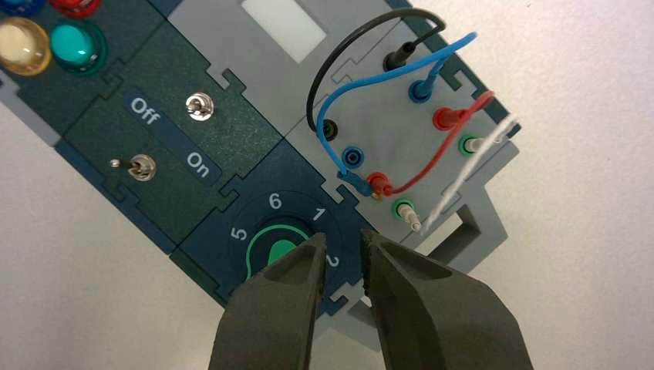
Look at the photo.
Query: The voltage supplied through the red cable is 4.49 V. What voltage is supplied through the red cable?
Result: 4.49 V
Query: Is it the spot at pixel (129,313) or the spot at pixel (325,91) that's closer to the camera?
Result: The spot at pixel (325,91)
Query: Which would the camera see as farther away: the green knob at (271,250) or the spot at pixel (389,275)?
Result: The green knob at (271,250)
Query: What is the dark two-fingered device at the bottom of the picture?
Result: Gripper
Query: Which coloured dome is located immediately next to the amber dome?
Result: The teal dome
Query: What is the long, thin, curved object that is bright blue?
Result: An electrical cable
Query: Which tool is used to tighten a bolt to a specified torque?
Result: A torque wrench
